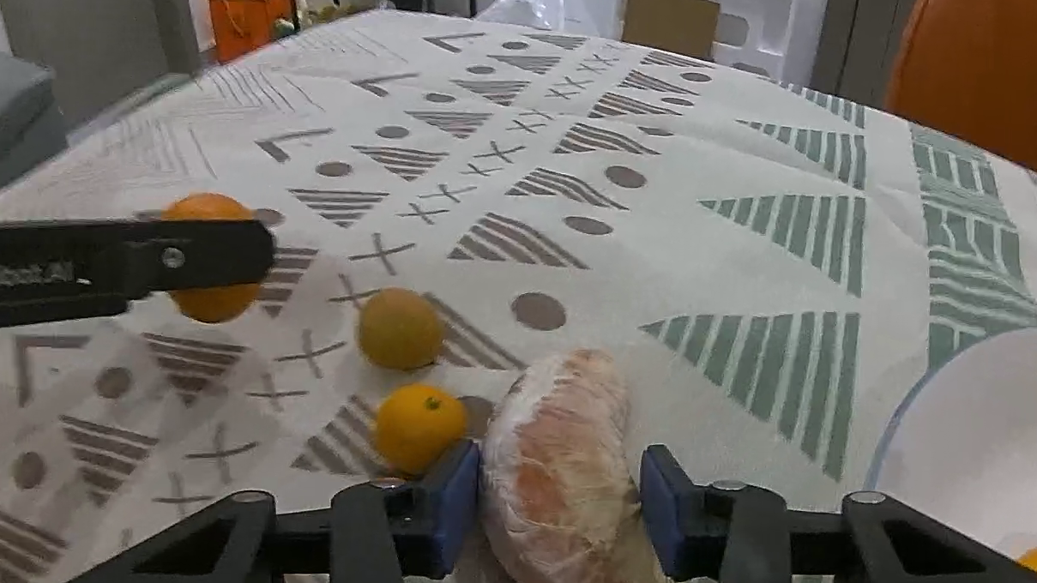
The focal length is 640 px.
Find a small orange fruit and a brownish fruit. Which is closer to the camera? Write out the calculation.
Small orange fruit: pixel (419, 418), depth ≈ 16.3 cm
Brownish fruit: pixel (400, 326), depth ≈ 19.0 cm
Depths: 16.3 < 19.0
Answer: small orange fruit
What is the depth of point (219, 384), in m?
0.192
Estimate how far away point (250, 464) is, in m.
0.170
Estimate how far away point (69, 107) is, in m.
1.883
